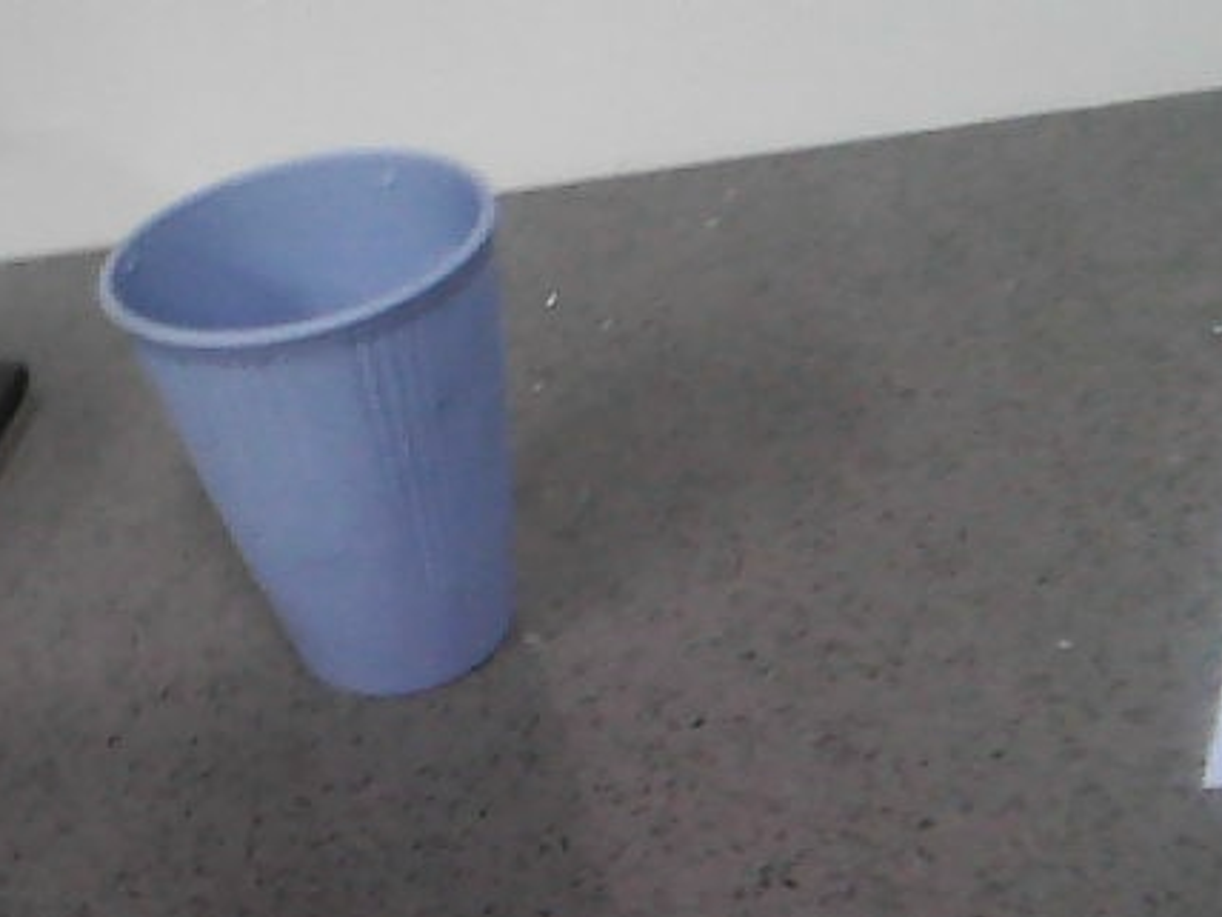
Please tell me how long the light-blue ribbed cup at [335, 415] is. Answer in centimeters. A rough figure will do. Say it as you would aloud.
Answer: Twelve centimetres.
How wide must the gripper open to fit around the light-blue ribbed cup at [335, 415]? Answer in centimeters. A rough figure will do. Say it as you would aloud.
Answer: Seven centimetres.
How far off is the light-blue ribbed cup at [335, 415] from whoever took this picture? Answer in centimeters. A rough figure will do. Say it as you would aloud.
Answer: Twenty-seven centimetres.
